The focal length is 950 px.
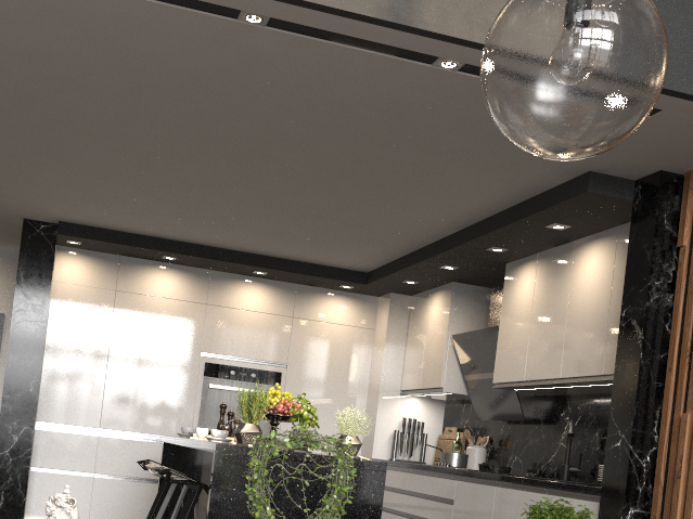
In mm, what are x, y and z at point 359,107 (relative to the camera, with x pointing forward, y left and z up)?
(4238, -52, 632)

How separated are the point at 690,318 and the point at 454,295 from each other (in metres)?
2.99

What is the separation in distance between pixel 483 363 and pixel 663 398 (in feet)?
7.81

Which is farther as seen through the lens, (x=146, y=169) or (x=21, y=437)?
(x=21, y=437)

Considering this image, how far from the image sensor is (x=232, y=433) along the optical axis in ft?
21.2

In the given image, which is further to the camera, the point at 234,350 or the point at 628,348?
the point at 234,350

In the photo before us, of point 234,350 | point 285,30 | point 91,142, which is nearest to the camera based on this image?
point 285,30

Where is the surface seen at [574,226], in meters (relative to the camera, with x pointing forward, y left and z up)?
(5.36, -1.24, 0.16)

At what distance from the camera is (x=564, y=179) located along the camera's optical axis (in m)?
4.90

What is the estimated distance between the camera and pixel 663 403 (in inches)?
173

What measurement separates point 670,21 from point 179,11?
70.7 inches

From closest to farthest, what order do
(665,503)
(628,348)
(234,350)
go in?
(665,503), (628,348), (234,350)

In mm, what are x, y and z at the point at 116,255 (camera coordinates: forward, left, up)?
(7691, 1847, 32)

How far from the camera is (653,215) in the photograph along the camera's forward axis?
4.58m

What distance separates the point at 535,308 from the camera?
5.94 m

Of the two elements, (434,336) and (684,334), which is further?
(434,336)

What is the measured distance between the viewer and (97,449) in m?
7.39

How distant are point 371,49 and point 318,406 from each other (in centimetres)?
477

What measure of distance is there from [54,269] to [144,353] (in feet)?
3.15

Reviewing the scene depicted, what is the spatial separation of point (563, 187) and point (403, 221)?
134 centimetres

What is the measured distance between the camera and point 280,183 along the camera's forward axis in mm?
5526

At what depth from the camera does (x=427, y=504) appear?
6.48 meters

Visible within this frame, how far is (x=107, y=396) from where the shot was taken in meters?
7.49
